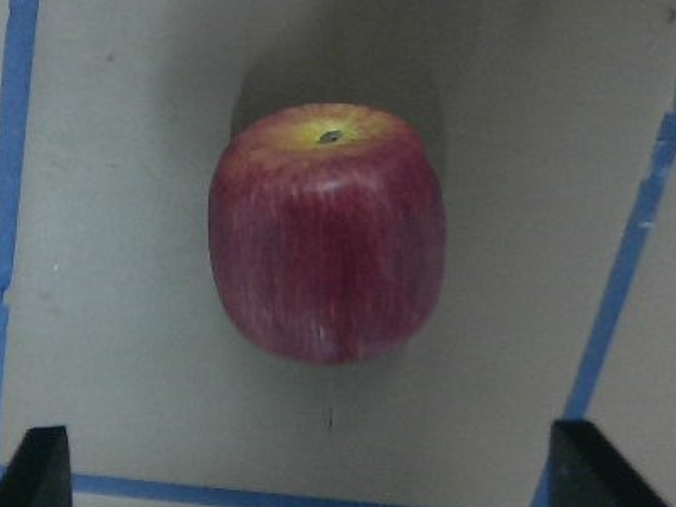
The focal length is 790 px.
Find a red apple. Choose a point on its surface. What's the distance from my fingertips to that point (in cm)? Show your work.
Where the fingertips would meet: at (304, 439), depth ≈ 16.0 cm
Red apple: at (327, 221), depth ≈ 21.9 cm
Ahead = object depth − fingertip depth = 21.9 − 16.0 = 5.9 cm
Right of the fingertips ≈ 1.1 cm
Down from the fingertips ≈ -4.0 cm
Total distance = √(ahead² + right² + down²) = √(5.9² + 1.1² + (-4.0)²) = 7.2 cm
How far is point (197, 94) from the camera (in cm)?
24.3
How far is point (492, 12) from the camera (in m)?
0.239
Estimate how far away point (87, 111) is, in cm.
24.3
